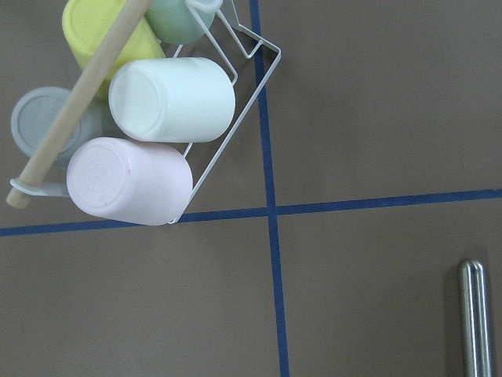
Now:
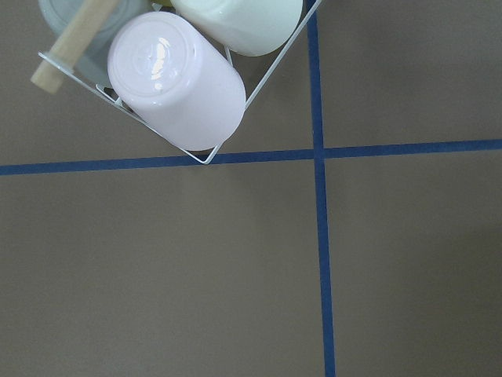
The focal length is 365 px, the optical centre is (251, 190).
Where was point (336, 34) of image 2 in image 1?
[283, 104]
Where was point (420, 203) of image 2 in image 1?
[362, 253]
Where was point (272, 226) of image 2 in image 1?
[233, 276]
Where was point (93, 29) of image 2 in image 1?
[52, 157]
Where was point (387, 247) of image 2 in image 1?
[335, 293]
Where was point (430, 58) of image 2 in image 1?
[367, 123]
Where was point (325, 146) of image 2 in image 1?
[277, 204]
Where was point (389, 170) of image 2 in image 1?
[334, 224]
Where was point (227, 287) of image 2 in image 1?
[196, 329]
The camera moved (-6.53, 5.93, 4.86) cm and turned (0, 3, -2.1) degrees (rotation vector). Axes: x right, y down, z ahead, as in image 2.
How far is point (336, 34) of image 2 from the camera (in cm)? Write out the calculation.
In image 1: (283, 104)
Lens distortion: small
Without the rotation = (283, 104) rotated by (0, -3, 2.1) degrees = (267, 105)
Disparity in y = 105 − 34 = 71 px
Pixels from centre = 105 − 190 = -85 px
Depth = (focal length × move down − pixels from centre × move ahead) ÷ disparity = (365 × 5.93 − (-85) × 4.86) ÷ 71 = (2164.45 − (-413.1)) ÷ 71 = 2577.55 ÷ 71 = 36.3 cm
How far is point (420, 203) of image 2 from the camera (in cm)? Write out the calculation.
In image 1: (362, 253)
Lens distortion: small
Without the rotation = (362, 253) rotated by (0, -3, 2.1) degrees = (339, 256)
Disparity in x = 339 − 420 = -81 px
Pixels from centre = 339 − 251 = 88 px
Depth = (focal length × move right − pixels from centre × move ahead) ÷ disparity = (365 × (-6.53) − 88 × 4.86) ÷ (-81) = (-2383.45 − 427.68) ÷ (-81) = -2811.13 ÷ (-81) = 34.7 cm
